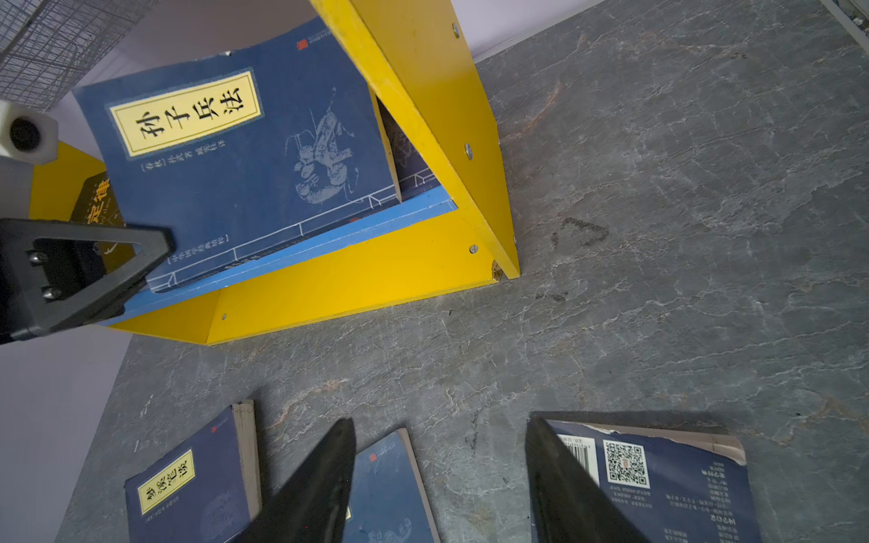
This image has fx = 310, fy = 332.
### Suppose the camera sits at the origin with axes x right, y down, z forward. Where, in millimetres, is the navy book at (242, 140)?
(-132, -76, 204)

### The camera defines the axes x right, y down, z forward. What's the position of the top yellow label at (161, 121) relative to it in millimetres?
(-185, -87, 202)

